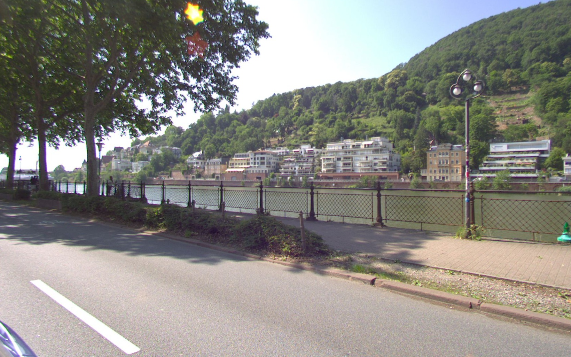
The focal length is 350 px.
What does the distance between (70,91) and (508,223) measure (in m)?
30.9

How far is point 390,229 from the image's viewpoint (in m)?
9.81

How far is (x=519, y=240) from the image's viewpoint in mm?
7820

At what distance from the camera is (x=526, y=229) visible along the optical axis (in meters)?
7.78

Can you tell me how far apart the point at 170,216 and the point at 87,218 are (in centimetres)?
581

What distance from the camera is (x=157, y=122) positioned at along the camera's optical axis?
96.2 ft

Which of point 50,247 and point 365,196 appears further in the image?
point 365,196

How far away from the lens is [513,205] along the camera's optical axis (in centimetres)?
793

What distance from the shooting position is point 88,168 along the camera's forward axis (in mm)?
19687

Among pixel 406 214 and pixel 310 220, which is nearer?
pixel 406 214

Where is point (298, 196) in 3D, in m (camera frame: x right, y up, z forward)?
(0.46, -0.62, 12.21)

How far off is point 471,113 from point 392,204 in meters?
3.14

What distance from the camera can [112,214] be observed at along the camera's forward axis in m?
12.9

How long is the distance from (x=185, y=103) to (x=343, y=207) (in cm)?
1688

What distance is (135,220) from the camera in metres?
11.5

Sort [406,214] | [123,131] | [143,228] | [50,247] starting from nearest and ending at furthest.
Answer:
[50,247] → [406,214] → [143,228] → [123,131]

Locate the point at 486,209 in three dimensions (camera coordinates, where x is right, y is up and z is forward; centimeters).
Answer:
(481, -71, 829)

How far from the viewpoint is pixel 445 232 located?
29.6ft

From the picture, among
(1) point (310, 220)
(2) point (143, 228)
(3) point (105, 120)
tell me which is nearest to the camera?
(2) point (143, 228)

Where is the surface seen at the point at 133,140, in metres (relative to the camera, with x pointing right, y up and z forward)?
(-14.49, 3.54, 33.17)

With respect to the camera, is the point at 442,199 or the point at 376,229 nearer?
the point at 442,199

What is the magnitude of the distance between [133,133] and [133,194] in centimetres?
1254

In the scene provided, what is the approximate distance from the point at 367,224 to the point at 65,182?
33.3 metres
